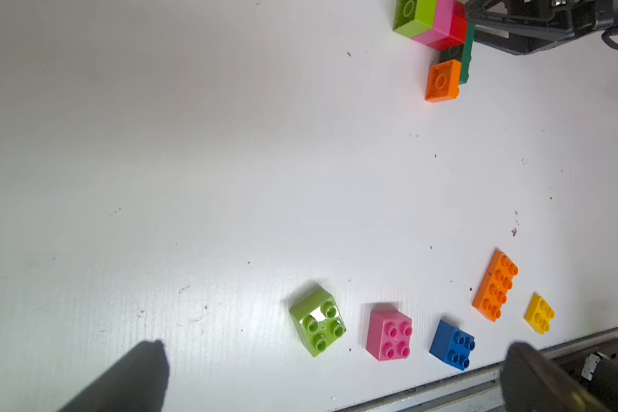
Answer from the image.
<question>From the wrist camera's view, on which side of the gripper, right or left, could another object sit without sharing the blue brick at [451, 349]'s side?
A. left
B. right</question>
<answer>A.</answer>
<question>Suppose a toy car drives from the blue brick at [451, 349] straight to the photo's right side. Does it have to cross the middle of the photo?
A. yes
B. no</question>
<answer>B.</answer>
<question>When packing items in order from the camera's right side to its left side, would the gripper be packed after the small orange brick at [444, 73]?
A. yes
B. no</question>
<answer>A.</answer>
